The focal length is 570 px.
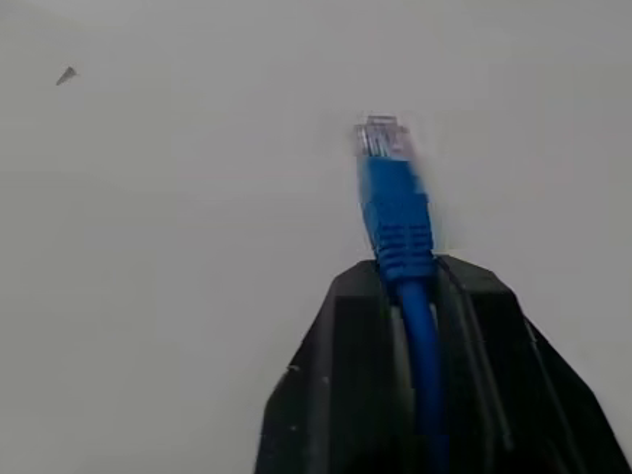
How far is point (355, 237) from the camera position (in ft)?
0.365

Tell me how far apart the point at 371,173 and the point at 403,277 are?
0.028 m

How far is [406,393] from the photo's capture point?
8.2 centimetres

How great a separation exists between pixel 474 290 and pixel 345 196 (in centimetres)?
4.6

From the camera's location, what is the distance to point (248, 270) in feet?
0.351

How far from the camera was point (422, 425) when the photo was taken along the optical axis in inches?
3.08

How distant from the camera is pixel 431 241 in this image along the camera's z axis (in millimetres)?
97

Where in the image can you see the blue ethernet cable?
(396, 205)

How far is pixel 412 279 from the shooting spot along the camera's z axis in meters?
0.092

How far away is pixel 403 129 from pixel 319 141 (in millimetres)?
19

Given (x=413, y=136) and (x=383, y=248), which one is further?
(x=413, y=136)

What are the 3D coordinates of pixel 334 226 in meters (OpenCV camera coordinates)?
(0.004, -0.002, 0.113)

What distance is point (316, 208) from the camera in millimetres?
115

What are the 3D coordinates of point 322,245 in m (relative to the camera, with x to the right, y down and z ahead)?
(0.001, 0.002, 0.110)

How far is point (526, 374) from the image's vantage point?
0.065 m

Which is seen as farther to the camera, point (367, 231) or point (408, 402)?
point (367, 231)
